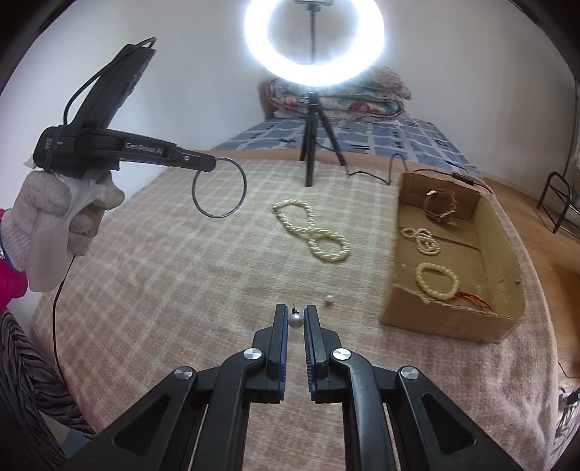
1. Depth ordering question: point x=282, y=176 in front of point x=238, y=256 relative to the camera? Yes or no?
no
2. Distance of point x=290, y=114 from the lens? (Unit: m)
1.054 m
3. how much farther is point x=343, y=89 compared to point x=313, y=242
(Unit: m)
0.576 m
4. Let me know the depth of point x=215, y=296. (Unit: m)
0.256 m
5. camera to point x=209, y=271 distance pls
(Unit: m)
0.287 m
